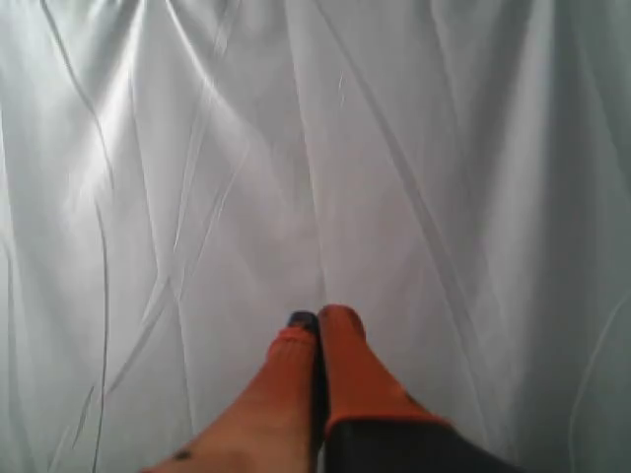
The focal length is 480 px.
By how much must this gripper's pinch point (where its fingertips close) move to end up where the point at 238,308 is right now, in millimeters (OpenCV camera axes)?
(-126, 118, 676)

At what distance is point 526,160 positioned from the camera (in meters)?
0.77

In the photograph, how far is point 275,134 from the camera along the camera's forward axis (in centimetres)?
79.9

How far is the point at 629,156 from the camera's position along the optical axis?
0.76m

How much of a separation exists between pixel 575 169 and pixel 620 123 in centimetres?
9.6

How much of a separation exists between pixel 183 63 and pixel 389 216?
42.5cm

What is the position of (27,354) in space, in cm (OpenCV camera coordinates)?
(-47.5, 22.9, 81.1)

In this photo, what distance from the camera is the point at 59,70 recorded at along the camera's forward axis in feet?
2.71

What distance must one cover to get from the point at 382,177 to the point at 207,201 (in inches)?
11.43

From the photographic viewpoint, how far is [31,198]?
82.4 cm

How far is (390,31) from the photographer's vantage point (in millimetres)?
782

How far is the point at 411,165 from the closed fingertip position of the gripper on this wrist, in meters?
0.69

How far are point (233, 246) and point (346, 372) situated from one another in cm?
72.8

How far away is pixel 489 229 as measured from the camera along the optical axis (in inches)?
30.67

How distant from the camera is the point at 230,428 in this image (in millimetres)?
72

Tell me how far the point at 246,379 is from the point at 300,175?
34.1cm

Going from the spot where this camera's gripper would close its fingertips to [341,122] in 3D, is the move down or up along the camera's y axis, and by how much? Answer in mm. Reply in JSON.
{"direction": "up", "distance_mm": 186}

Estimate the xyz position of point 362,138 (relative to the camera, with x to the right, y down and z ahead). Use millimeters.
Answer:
(78, -126, 788)

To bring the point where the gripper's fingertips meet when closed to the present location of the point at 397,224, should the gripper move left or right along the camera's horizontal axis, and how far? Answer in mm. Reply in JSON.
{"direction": "right", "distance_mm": 134}

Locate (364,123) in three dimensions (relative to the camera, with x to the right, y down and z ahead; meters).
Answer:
(0.081, -0.150, 0.787)

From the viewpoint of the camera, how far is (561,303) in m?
0.78

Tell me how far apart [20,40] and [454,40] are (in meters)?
0.72
